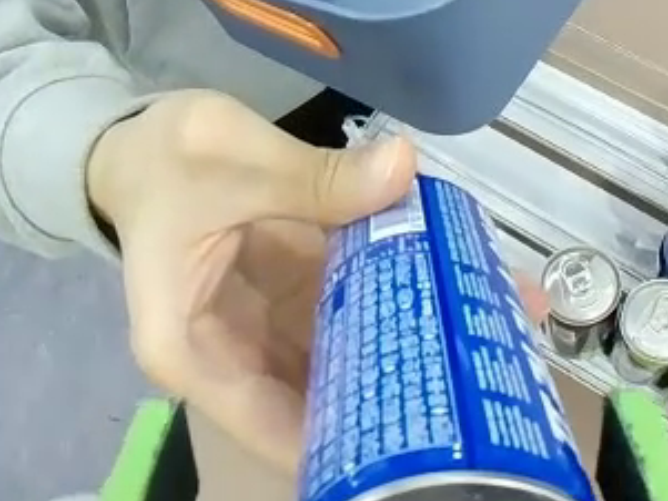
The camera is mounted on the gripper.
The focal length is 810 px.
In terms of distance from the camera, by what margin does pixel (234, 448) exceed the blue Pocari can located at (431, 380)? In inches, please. 19.6 in
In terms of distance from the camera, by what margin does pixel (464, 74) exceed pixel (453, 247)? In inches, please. 5.3 in
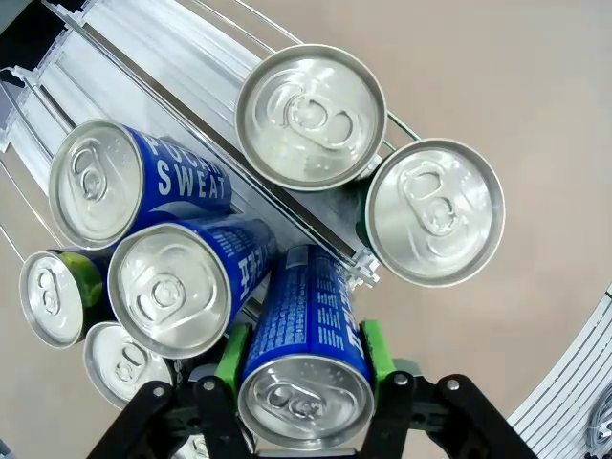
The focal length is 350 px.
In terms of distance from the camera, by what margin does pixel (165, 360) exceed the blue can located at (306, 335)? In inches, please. 1.0 in
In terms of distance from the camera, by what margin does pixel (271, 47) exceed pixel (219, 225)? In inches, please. 3.8 in
